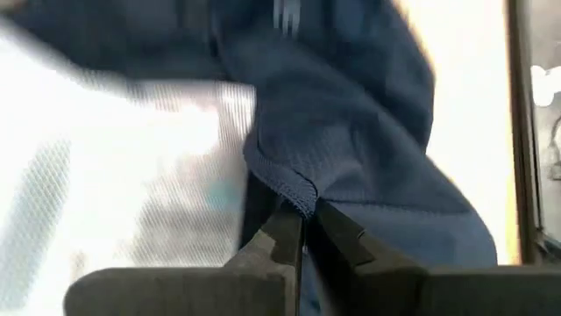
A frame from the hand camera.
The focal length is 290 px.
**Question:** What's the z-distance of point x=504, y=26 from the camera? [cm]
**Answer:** Around 43.9 cm.

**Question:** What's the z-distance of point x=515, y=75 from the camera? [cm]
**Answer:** Around 42.7 cm.

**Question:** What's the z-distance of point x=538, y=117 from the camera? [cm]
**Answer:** Around 40.8 cm.

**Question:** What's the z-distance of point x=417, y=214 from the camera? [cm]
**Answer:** Around 18.8 cm.

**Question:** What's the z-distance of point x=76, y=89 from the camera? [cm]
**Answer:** Around 21.2 cm.

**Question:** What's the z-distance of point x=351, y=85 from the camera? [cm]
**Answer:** Around 23.2 cm.

